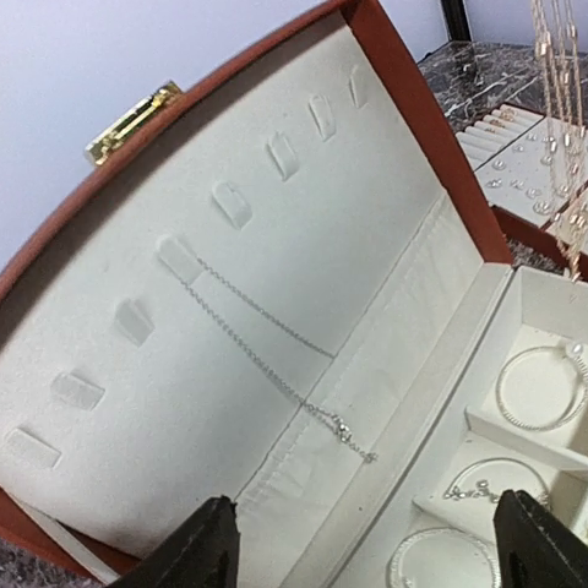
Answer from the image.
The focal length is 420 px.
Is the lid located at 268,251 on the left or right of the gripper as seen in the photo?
Should be left.

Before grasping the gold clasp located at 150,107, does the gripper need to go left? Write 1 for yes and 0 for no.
1

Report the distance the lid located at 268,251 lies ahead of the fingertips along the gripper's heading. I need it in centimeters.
Estimated 7.9cm.

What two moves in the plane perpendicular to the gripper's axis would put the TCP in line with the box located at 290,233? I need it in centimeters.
In gripper coordinates, pointing the fingers straight at the box located at 290,233 calls for a shift of 2.8cm left and 4.6cm up.

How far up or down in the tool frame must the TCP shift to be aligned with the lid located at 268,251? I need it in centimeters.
The TCP, moving up or down in the end effector's frame to center on the lid located at 268,251, needs to go 4.1cm up.

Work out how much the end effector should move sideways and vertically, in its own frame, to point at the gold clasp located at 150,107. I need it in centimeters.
It's 5.9cm left and 9.4cm up in the gripper's frame.

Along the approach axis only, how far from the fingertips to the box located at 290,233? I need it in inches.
Close to 3.4in.

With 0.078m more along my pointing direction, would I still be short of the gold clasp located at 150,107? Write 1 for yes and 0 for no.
0

